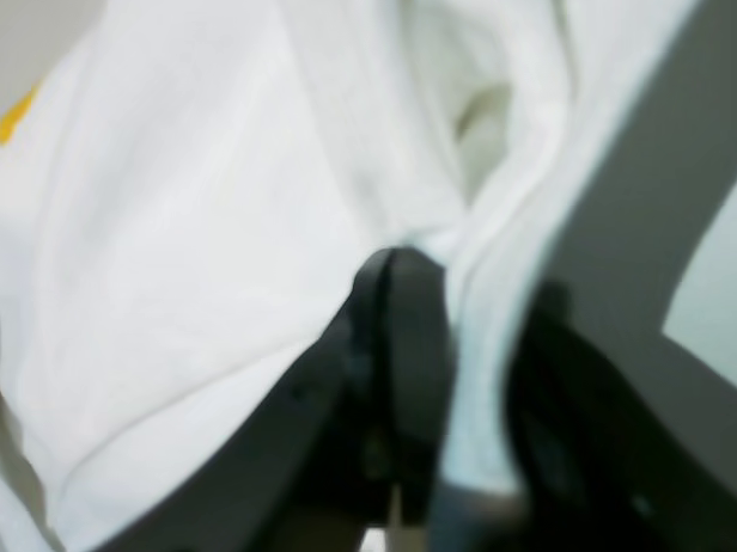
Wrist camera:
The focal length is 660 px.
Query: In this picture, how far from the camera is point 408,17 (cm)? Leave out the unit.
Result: 11.7
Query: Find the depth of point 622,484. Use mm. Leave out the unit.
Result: 63
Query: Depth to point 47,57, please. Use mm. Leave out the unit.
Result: 190
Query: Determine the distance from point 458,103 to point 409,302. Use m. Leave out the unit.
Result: 0.041
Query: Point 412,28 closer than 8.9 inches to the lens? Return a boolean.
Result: True
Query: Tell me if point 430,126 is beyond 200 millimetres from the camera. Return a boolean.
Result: False
